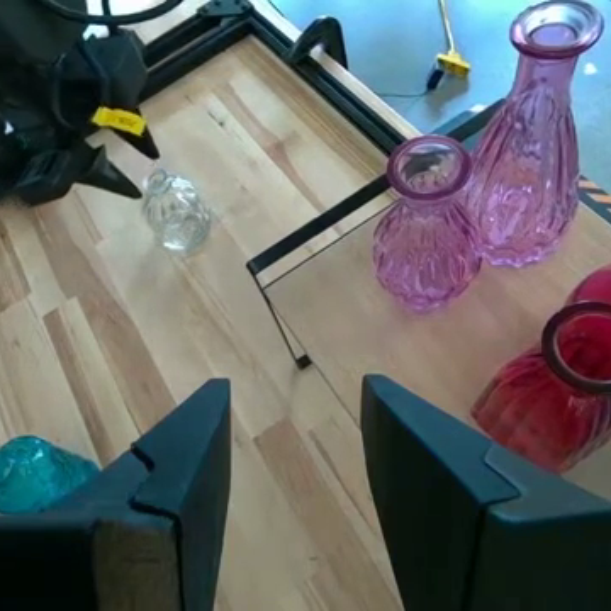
Would a rightward swipe starting at the tall pink vase at pixel (523, 192), as seen by the camera, head toward the round ribbed pink vase at pixel (428, 260)? -> no
Scanning the image like a line of Arabic text, which would you come to first, the tall pink vase at pixel (523, 192) or the round ribbed pink vase at pixel (428, 260)? -> the tall pink vase
